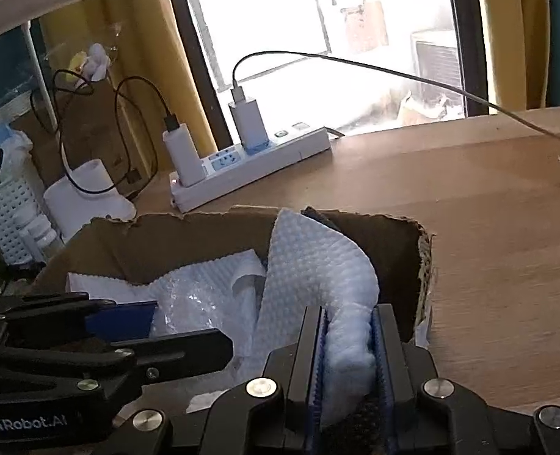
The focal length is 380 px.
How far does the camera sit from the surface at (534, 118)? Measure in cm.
The camera is 33.8 cm from the surface at (534, 118).
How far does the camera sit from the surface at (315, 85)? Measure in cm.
The camera is 197.0 cm from the surface at (315, 85).
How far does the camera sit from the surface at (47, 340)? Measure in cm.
The camera is 15.9 cm from the surface at (47, 340).
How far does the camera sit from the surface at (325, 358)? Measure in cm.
The camera is 10.2 cm from the surface at (325, 358).
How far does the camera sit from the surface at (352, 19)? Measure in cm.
The camera is 153.5 cm from the surface at (352, 19).
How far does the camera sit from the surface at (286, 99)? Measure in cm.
The camera is 201.6 cm from the surface at (286, 99).
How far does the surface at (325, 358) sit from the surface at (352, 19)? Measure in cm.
177.2 cm or so.
